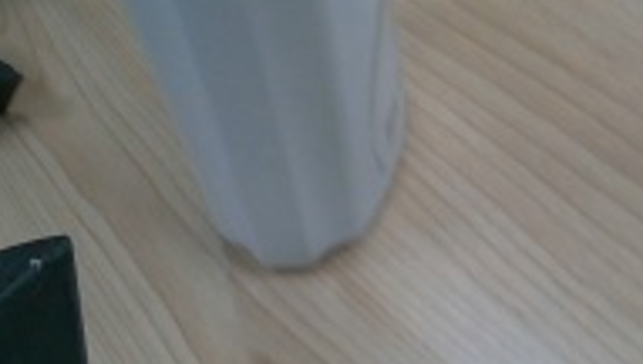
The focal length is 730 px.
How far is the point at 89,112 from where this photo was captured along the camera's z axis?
0.850 feet

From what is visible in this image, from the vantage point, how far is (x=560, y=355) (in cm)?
17.2

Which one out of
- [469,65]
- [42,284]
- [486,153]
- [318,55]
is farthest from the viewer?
[469,65]

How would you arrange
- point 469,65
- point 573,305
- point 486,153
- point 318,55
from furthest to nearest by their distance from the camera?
point 469,65, point 486,153, point 573,305, point 318,55

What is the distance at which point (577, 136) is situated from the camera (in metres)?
0.214

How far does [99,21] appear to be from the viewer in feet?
0.955

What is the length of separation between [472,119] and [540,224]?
0.044 m

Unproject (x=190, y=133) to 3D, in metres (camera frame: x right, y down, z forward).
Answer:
(-0.030, -0.011, 0.174)

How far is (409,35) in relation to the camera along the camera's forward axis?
0.833 feet

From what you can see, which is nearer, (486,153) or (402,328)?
(402,328)

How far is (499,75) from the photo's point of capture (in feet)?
0.772

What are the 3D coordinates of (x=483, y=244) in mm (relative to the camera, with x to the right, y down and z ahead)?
(44, 17, 195)

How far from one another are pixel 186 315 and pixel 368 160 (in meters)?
0.065

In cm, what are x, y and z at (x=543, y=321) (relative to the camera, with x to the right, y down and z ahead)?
(5.6, 3.5, 17.8)

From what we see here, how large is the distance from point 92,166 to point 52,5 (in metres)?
0.096

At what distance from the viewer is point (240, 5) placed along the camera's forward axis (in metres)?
0.144

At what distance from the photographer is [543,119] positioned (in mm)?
221

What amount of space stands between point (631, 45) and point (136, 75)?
0.558 ft

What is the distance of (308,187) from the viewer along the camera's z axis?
179mm

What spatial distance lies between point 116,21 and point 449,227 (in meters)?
0.161

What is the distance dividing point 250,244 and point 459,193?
0.061 metres

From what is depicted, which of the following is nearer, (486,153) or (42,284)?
(42,284)
